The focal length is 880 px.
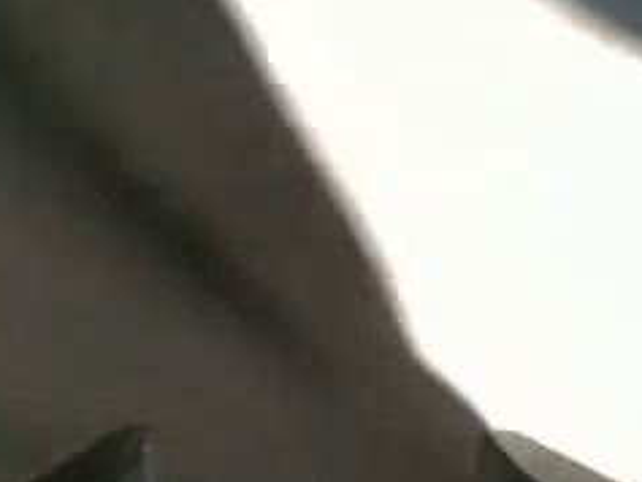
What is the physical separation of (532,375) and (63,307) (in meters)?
0.080

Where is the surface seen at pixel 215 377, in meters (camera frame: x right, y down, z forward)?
(-0.017, 0.022, 0.141)

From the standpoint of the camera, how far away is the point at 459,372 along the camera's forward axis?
5.96 inches

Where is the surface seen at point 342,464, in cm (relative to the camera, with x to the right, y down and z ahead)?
(0.3, 3.8, 14.8)

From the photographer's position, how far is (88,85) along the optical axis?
5.07 inches

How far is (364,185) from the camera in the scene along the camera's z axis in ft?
0.464

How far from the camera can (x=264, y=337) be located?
0.142 meters

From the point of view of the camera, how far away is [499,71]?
142 millimetres

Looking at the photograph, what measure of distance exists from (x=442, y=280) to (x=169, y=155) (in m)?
0.049

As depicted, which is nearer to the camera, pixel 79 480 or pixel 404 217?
pixel 79 480

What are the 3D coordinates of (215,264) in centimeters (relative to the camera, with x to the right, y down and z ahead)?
(-1.7, 0.4, 13.8)

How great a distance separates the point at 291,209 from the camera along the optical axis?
139mm

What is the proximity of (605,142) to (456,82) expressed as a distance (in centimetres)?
2.7

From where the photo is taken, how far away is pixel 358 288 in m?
0.144

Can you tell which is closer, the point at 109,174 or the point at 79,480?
the point at 79,480

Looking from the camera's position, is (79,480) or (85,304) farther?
(85,304)

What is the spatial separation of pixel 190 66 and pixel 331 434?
2.53 inches

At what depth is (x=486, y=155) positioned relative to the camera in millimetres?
145

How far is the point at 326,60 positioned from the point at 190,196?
2.9 cm

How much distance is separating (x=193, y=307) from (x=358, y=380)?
0.031 m

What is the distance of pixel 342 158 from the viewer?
0.459 ft
